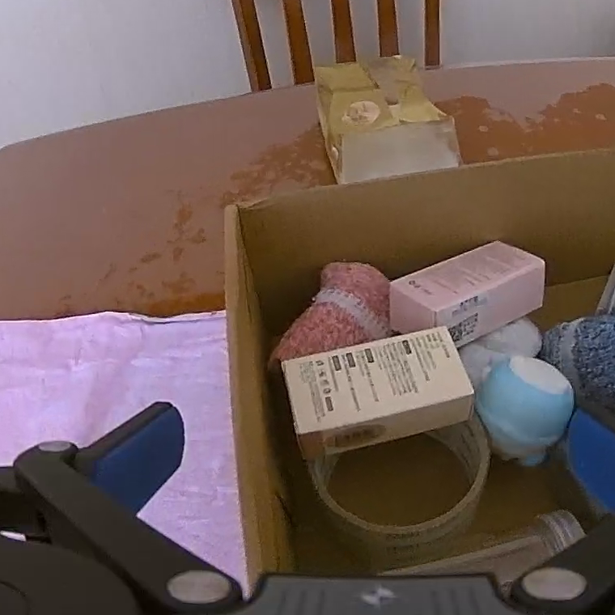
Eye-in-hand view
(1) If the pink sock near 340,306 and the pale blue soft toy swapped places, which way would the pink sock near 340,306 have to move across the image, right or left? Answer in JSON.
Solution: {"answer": "right"}
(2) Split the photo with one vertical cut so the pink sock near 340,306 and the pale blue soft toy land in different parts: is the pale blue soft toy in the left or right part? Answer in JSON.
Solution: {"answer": "right"}
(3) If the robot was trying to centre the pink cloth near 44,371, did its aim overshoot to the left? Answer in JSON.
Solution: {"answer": "no"}
